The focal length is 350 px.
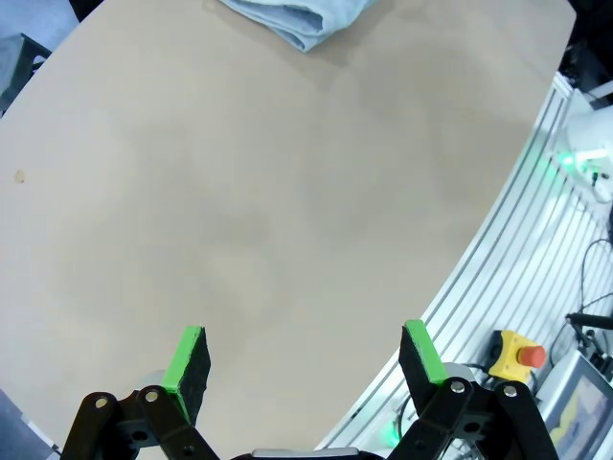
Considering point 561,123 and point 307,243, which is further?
point 561,123

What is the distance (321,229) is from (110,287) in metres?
0.24

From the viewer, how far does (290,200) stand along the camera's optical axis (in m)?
0.37

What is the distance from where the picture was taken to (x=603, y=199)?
56.5 cm

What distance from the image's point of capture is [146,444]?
0.09 metres

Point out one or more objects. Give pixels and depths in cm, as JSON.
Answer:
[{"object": "blue towel", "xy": [298, 17], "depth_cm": 37.3}]

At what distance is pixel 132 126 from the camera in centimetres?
35.1

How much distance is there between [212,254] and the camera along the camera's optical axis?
35.7 cm

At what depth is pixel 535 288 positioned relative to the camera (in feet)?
1.84

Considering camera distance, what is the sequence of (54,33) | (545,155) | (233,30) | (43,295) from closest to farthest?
1. (43,295)
2. (233,30)
3. (545,155)
4. (54,33)

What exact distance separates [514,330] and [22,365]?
78.5 cm

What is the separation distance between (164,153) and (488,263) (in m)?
0.53

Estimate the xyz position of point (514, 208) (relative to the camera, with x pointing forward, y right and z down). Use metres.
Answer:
(0.559, 0.384, -0.050)

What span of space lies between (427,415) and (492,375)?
57.3 centimetres

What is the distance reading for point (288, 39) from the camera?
377 millimetres

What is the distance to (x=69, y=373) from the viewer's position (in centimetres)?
32.5

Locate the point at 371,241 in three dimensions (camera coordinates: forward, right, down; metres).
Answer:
(0.380, 0.072, 0.006)

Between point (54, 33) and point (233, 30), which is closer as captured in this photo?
point (233, 30)
